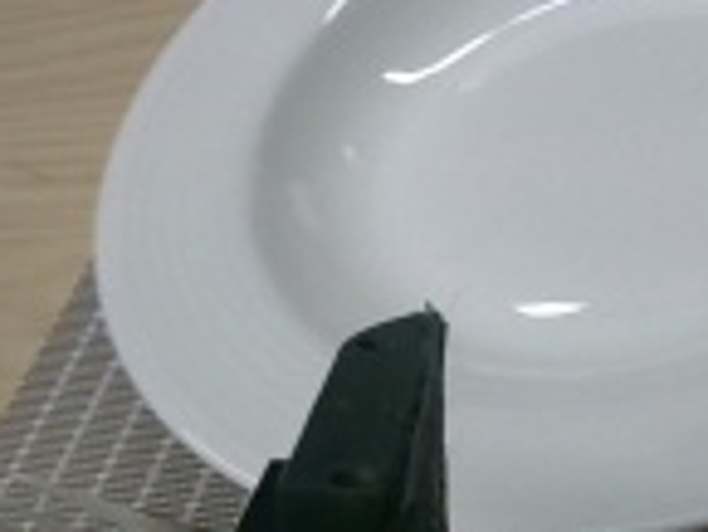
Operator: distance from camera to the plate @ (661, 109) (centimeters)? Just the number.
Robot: 22.8
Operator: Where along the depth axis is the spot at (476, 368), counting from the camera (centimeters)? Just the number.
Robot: 19.9
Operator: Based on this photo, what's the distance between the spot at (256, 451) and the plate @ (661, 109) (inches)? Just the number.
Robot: 4.6
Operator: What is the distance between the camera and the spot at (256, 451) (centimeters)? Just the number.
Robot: 17.7
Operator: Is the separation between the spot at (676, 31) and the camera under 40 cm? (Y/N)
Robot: Y
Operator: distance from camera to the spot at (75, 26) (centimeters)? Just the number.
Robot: 37.4
